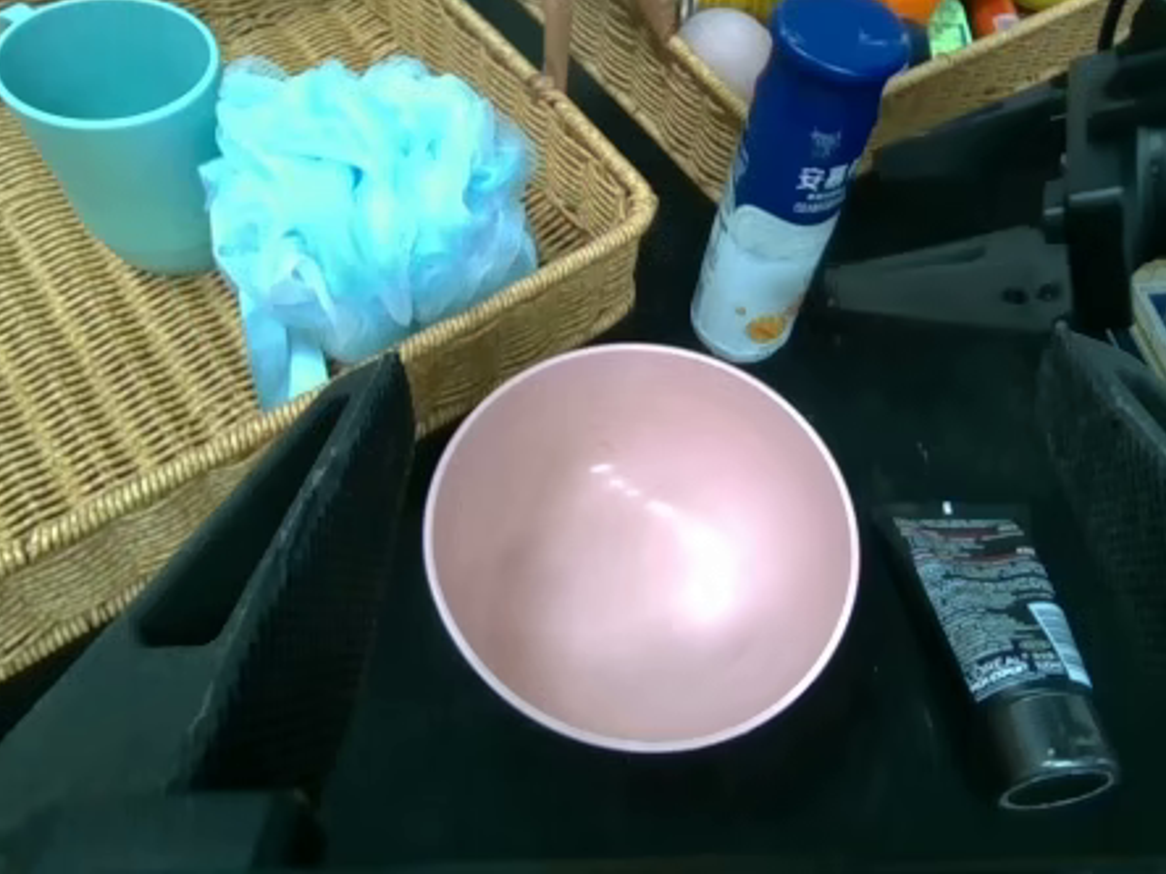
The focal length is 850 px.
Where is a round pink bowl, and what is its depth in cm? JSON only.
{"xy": [639, 531], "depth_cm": 35.2}
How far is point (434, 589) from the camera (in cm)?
27.0
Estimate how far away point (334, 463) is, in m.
0.096
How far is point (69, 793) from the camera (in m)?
0.063
